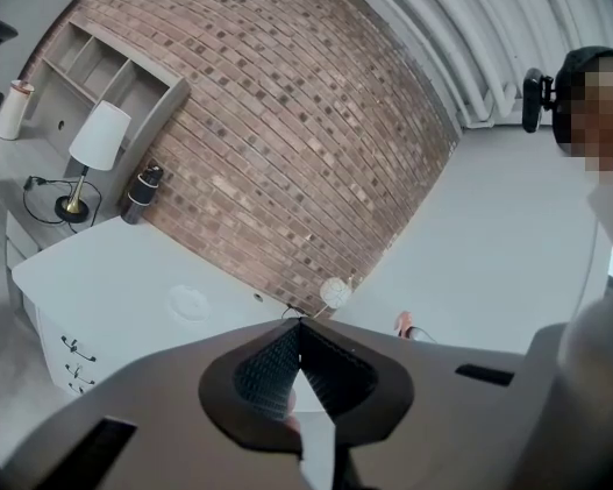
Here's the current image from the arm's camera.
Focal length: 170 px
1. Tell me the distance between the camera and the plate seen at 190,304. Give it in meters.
0.499 m
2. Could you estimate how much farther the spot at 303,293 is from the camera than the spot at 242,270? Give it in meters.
0.180 m
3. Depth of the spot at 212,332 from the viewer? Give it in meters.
0.485 m
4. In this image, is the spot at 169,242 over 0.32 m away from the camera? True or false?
true
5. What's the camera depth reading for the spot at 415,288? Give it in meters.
0.932 m
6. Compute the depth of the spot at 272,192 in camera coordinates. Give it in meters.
0.765 m
